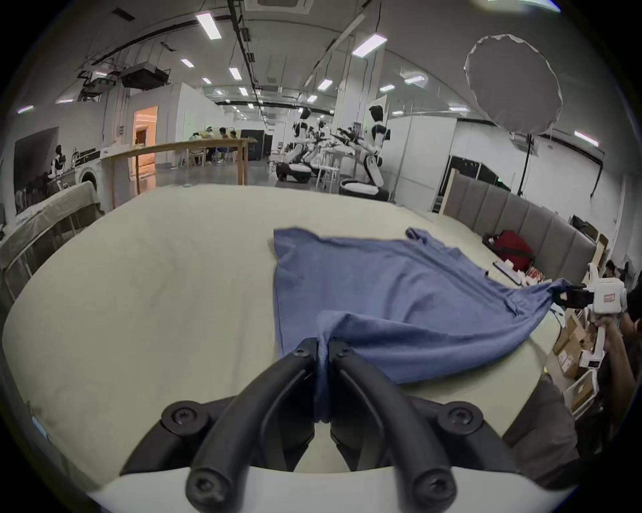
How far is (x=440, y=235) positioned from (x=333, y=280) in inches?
27.20

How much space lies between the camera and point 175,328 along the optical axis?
19.6 centimetres

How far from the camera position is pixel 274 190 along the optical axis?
933mm

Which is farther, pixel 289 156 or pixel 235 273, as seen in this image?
pixel 289 156

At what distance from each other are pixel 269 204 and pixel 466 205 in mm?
1251

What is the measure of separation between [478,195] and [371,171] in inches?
70.74

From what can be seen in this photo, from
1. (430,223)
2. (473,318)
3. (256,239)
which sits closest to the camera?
(473,318)

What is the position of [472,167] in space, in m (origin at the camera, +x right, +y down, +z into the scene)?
(3.299, -1.965, 2.969)

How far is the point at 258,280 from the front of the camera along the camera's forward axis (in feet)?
1.036

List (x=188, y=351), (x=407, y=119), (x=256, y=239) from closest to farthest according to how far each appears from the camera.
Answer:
(x=188, y=351) < (x=256, y=239) < (x=407, y=119)

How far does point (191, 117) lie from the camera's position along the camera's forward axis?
4.465 metres

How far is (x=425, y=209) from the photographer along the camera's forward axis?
8.975 ft

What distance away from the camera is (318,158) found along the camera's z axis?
4591mm

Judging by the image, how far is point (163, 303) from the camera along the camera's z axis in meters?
0.222

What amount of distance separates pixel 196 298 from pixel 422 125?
3.738 m

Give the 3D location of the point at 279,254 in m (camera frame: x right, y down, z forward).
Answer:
(-0.086, -0.005, 0.379)

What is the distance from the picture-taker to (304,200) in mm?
831

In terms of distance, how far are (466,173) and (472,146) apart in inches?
139.49

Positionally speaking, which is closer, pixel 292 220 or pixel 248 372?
pixel 248 372

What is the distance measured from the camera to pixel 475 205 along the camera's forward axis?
0.955m

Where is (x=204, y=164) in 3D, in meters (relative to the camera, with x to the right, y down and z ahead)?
(-3.724, -2.952, 4.840)

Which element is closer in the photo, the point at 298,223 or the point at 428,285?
the point at 428,285

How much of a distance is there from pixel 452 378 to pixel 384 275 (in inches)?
9.25
